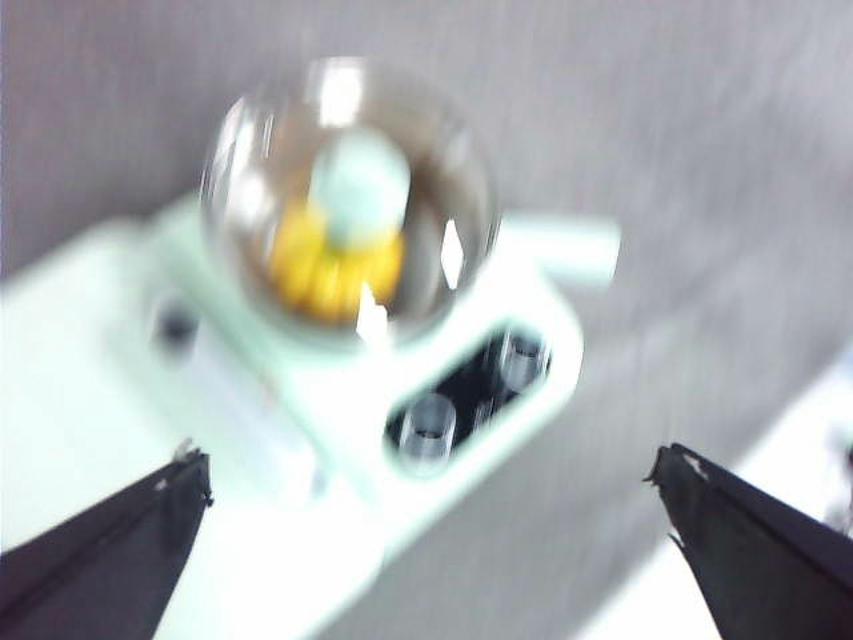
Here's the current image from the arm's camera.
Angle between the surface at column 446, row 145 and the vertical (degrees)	67
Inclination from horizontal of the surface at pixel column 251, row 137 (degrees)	8
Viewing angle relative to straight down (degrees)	16
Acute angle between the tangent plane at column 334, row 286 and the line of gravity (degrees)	79
